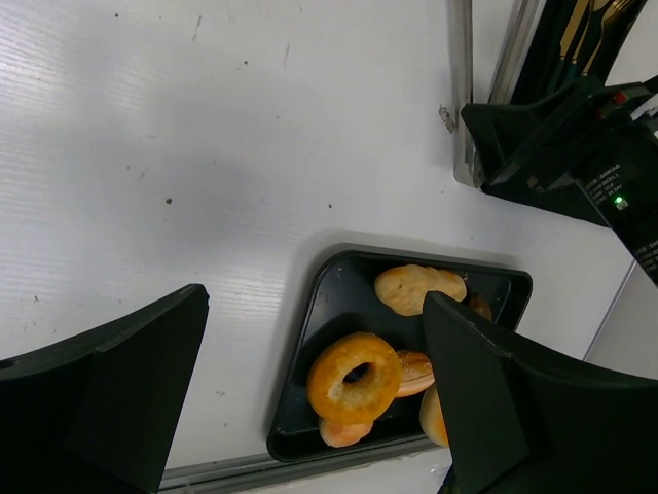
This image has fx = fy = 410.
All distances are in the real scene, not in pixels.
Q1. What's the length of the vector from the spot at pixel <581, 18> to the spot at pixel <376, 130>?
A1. 26.8 cm

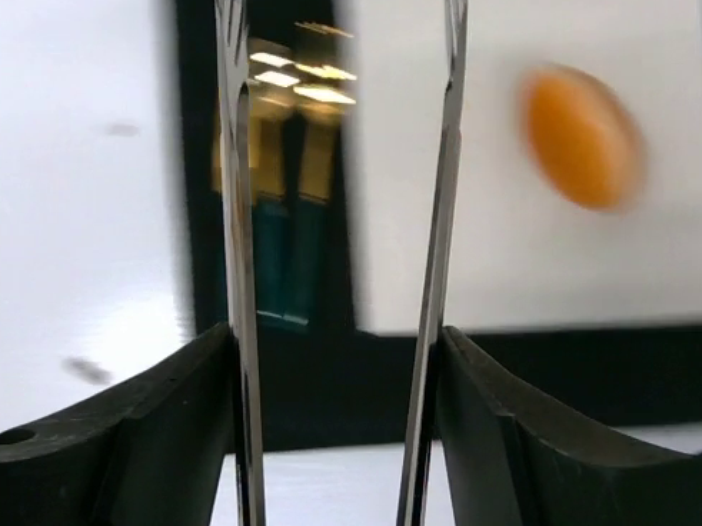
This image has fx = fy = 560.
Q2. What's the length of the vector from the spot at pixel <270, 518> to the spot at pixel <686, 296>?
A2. 27.9 cm

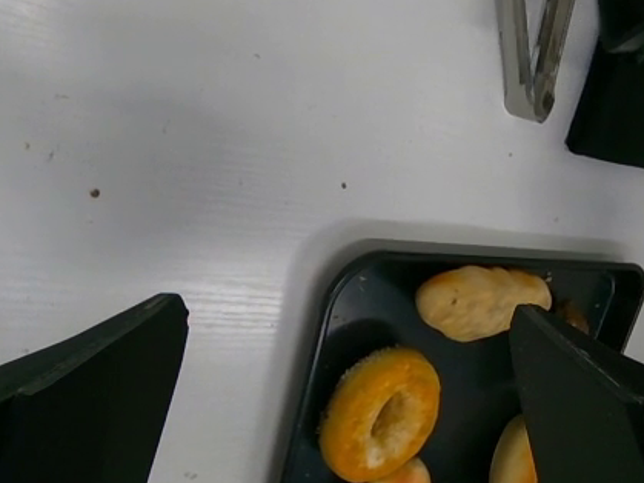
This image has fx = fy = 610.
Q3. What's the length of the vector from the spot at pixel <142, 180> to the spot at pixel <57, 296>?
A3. 6.8 cm

